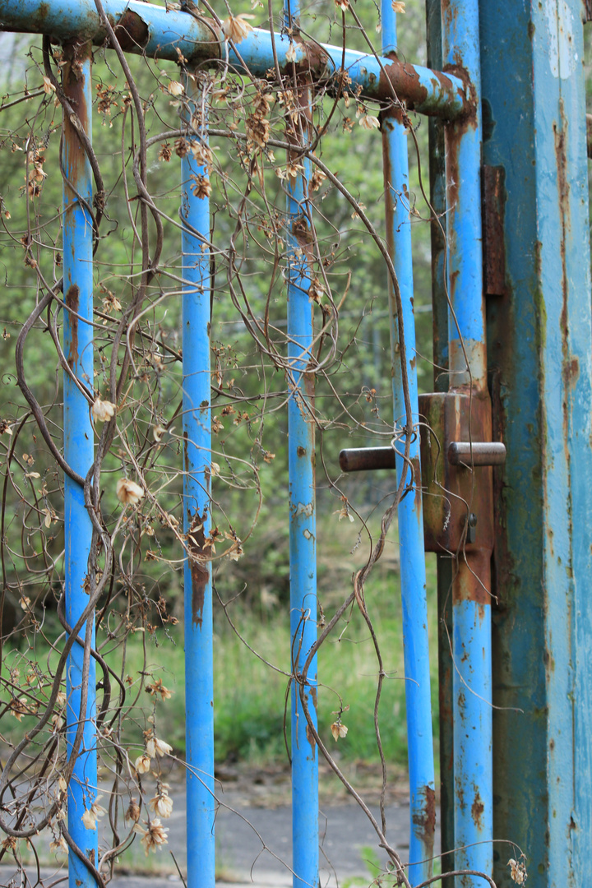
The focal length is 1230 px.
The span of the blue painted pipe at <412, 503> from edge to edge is 2 cm.
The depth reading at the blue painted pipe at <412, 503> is 138 cm.
